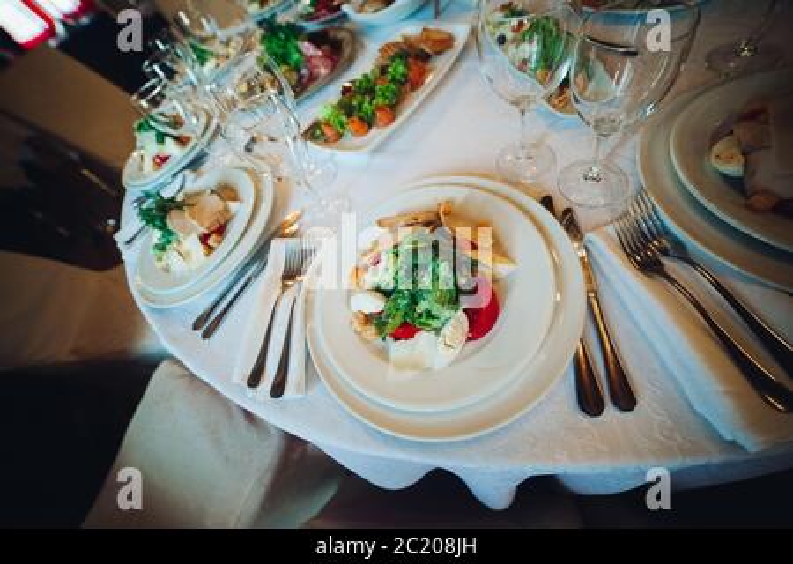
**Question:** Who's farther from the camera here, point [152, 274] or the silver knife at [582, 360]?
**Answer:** point [152, 274]

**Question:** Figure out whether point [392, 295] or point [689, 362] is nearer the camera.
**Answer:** point [689, 362]

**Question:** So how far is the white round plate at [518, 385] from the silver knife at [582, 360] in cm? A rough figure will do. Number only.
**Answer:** 6

